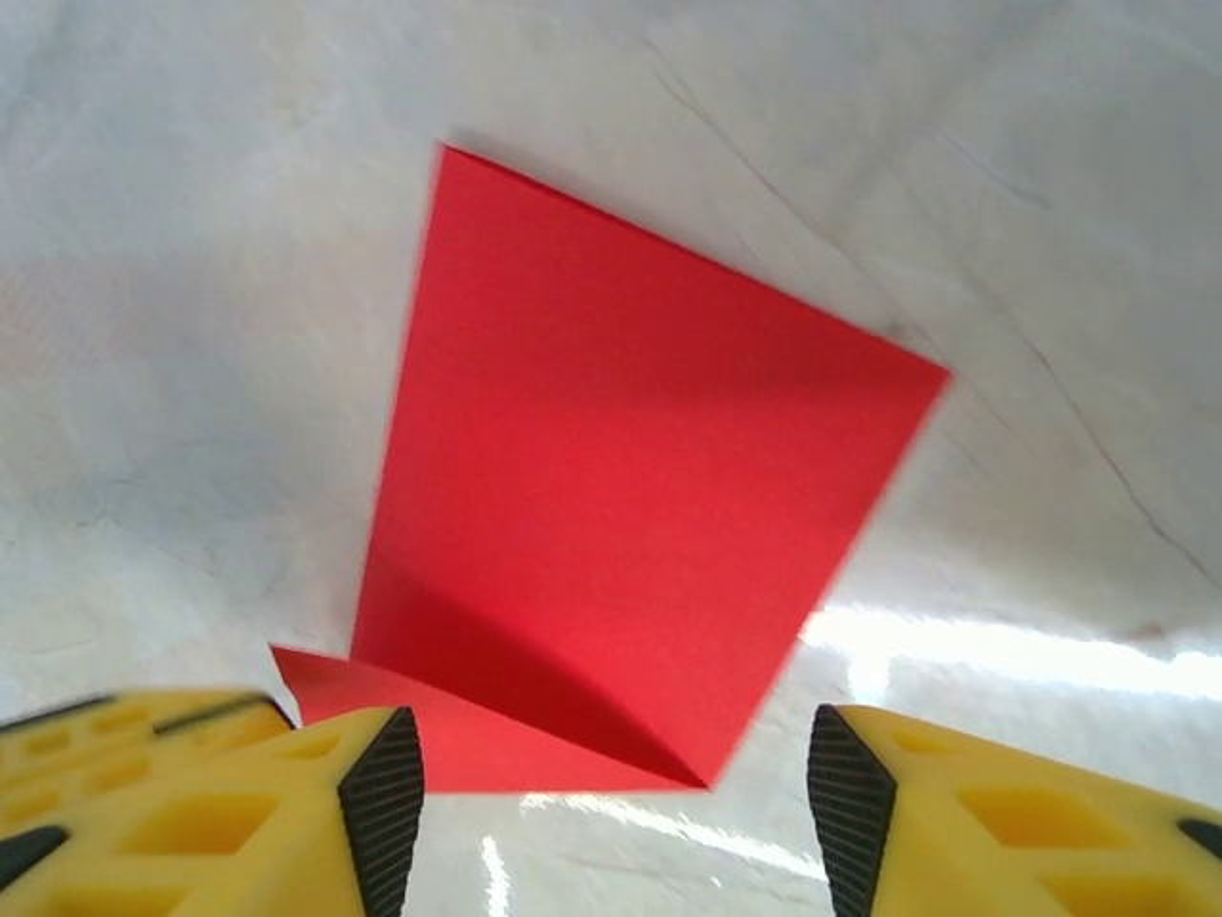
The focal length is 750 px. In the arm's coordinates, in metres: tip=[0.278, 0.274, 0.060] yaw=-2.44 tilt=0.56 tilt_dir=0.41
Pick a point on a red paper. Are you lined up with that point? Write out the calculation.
Red paper: at (642, 453)
Where the gripper would land: (755, 585)
Offset right in the picture: about -0.022 m
Offset up in the picture: about 0.022 m
Picture right, in the arm's axes = (cos(yaw), sin(yaw)) = (cos(-2.44), sin(-2.44)) = (-0.764, -0.645)
Picture up, in the arm's axes = (-sin(yaw), cos(yaw)) = (0.645, -0.764)
Move = offset right * picture right + offset up * picture up = -0.022 * (-0.764, -0.645) + 0.022 * (0.645, -0.764) = (0.031, -0.003) m
Target = tip + move = (0.278, 0.274) + (0.031, -0.003) = (0.309, 0.271) m
Length of the move = sqrt(0.031^2 + (-0.003)^2) = 0.031 m
Lined up (within 0.02 m)? 0.031 >= 0.02, so no
